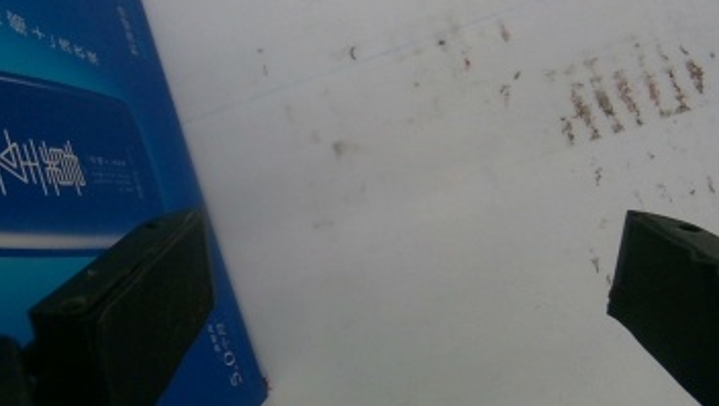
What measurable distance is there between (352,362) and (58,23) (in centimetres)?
20.2

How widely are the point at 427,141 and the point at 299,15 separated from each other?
0.319 feet

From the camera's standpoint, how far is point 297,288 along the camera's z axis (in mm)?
240

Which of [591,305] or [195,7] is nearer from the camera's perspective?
[591,305]

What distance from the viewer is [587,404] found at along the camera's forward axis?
0.224 meters

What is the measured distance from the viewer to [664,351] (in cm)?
8.1

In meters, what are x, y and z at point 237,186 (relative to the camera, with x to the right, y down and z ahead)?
(-0.066, -0.009, 0.243)

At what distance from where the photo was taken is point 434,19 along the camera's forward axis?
22.8 centimetres

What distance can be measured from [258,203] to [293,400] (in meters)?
0.109

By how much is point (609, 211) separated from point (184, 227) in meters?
0.209

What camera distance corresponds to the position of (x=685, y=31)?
0.214 metres

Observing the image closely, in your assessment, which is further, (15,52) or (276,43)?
(276,43)

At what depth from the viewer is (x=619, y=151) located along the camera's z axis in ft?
0.718

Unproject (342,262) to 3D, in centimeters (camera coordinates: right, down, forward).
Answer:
(-0.9, 3.1, 23.7)

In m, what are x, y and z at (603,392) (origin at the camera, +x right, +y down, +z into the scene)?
(0.124, 0.097, 0.223)

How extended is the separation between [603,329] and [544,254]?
0.048 metres

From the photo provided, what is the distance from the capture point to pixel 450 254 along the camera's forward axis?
0.230 metres

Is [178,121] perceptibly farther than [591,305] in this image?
Yes

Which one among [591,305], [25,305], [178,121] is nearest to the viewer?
[25,305]

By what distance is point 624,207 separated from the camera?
219mm

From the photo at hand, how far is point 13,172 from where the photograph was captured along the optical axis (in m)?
0.130

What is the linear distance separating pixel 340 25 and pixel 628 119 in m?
0.155

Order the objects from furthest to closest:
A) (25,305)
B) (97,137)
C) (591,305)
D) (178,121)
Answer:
(178,121), (591,305), (97,137), (25,305)
